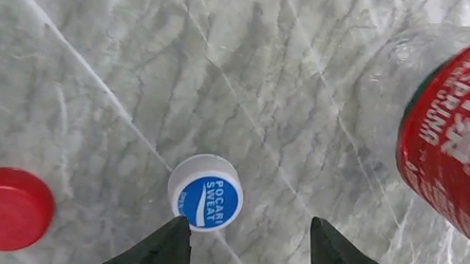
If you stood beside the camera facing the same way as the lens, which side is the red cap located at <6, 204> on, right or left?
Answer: Left.
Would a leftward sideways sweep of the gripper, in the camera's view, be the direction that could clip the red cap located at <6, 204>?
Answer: Yes.
